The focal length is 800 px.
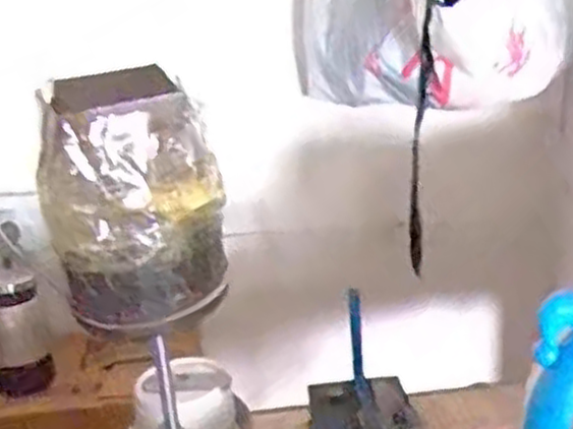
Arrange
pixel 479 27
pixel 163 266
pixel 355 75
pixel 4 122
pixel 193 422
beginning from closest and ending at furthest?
pixel 163 266 → pixel 193 422 → pixel 479 27 → pixel 355 75 → pixel 4 122

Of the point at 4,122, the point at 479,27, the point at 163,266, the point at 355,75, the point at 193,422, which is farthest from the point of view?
the point at 4,122

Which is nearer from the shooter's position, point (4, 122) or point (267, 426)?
point (267, 426)

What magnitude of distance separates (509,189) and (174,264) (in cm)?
103.9

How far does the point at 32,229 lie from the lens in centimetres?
124.3

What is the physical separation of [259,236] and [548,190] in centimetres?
46.7

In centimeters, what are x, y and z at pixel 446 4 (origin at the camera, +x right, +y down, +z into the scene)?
(15.2, -19.9, 75.1)

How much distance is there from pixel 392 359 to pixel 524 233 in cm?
30.0

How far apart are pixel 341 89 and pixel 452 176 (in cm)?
24.3

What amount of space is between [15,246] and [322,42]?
601mm

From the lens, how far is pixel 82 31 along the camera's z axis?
2.758ft

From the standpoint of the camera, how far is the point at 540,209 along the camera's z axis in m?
1.276

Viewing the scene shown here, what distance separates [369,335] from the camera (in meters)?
1.296

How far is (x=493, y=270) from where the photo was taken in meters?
1.318

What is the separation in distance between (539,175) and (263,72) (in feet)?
1.610

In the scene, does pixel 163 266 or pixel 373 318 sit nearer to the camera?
pixel 163 266

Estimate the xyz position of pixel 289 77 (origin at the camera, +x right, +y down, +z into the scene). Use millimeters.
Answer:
(4, -198, 1153)

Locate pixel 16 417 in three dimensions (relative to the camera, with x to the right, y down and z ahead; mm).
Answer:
(-376, 284, 1133)

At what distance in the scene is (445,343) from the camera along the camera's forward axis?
4.310 feet

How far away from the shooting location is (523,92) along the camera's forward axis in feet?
3.213

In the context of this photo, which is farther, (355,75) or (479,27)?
(355,75)

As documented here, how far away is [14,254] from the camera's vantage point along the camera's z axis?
4.239 feet

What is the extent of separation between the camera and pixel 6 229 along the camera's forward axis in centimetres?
124.1
